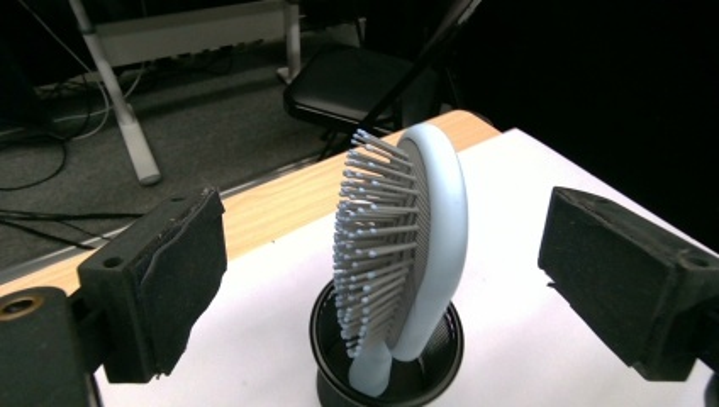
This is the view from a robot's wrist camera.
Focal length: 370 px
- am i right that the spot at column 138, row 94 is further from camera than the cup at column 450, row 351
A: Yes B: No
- A
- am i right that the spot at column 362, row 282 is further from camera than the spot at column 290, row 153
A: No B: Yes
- A
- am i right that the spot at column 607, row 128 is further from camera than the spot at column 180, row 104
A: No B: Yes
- A
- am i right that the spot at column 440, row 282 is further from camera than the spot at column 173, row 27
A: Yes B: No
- B
